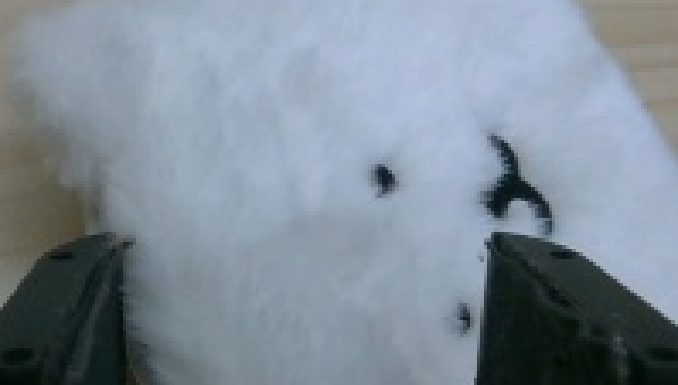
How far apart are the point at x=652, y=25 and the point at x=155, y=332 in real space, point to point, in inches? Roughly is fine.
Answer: 8
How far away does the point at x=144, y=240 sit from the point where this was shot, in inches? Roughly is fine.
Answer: 4
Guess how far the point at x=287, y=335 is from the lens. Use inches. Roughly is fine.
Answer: 4
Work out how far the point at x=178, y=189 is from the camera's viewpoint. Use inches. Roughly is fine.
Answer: 4
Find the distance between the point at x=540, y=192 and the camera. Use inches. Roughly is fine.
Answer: 6
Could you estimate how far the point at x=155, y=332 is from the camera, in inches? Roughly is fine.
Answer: 3
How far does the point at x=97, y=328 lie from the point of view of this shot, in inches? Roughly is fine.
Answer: 3
